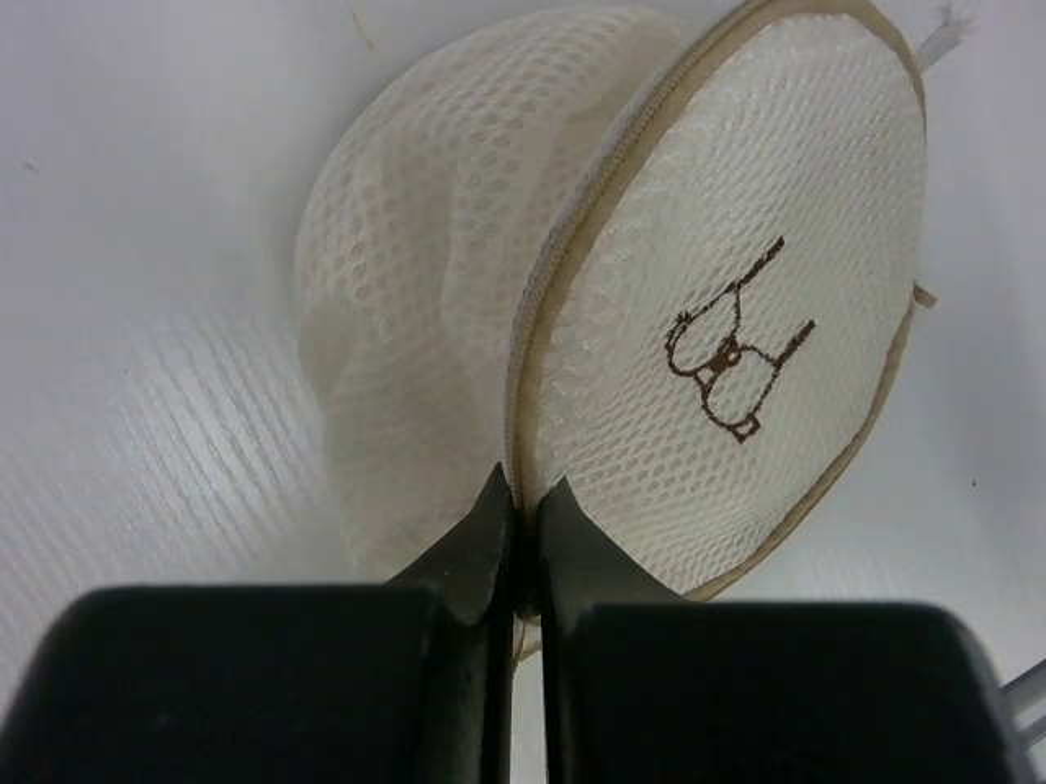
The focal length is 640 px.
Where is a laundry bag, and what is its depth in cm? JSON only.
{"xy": [608, 249], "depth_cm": 10.8}
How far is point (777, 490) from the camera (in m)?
0.194
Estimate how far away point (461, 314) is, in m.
0.160
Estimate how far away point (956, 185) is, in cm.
22.6
